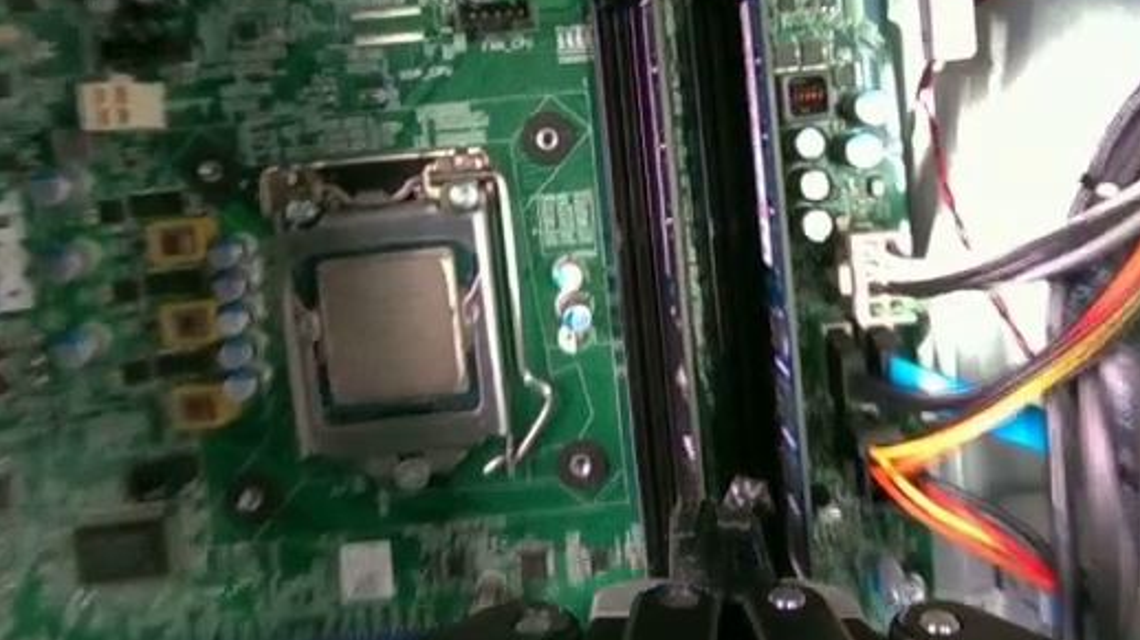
### The square processor socket at [388, 304]: how wide? In millimetres, please.
31

### Can you tell how far the square processor socket at [388, 304] is from the camera? In millimetres, please.
191

